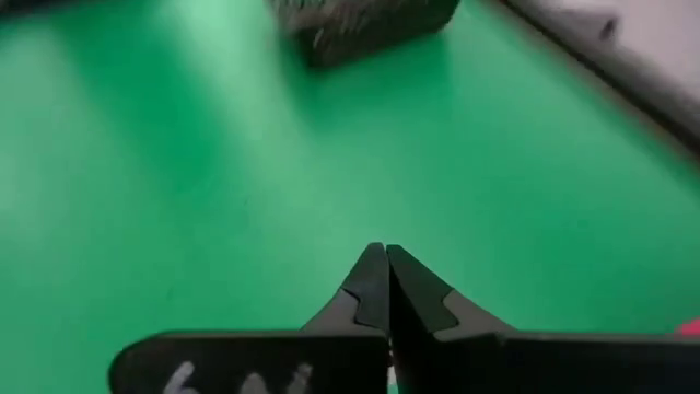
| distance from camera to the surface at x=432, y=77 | 0.293 meters |
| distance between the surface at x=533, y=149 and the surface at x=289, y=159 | 0.173 meters |
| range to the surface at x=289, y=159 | 0.254 meters |
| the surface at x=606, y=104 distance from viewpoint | 0.267 meters |
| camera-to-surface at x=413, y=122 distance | 0.270 meters |
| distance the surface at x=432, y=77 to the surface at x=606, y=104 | 0.133 meters |
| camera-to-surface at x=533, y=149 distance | 0.250 meters |
